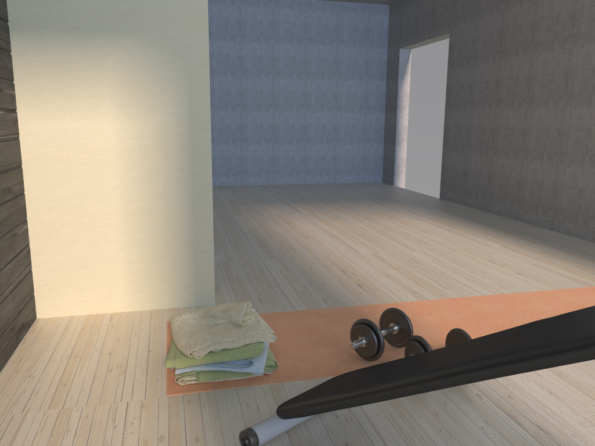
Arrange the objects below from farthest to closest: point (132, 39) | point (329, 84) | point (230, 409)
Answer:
point (329, 84) > point (132, 39) > point (230, 409)

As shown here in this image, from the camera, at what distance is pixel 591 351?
0.88m

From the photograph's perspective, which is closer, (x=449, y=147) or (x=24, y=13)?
(x=24, y=13)

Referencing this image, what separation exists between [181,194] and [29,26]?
1.01 meters

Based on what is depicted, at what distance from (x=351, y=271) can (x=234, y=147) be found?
4854mm

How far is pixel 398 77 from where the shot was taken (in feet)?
25.6

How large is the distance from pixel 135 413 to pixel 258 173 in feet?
21.1

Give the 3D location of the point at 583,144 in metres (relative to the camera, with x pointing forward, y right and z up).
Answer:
(4.37, 2.42, 0.66)

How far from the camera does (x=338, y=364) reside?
6.86 feet

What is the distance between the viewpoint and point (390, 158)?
8196mm

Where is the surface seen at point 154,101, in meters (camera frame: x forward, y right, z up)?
(2.50, -0.70, 0.59)

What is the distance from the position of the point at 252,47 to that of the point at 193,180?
219 inches

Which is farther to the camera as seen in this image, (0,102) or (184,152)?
(184,152)

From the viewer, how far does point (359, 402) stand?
4.19 feet

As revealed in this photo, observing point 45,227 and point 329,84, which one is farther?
point 329,84

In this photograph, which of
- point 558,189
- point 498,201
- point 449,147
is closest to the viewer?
point 558,189

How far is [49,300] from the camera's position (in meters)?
2.56

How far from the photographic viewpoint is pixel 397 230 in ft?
15.4

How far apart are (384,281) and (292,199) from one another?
348cm

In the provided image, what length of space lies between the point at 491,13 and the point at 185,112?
431 cm

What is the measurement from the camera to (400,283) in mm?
3160

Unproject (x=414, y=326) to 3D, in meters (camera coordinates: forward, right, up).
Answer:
(2.50, 0.57, -0.50)

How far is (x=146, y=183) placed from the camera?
2.57m
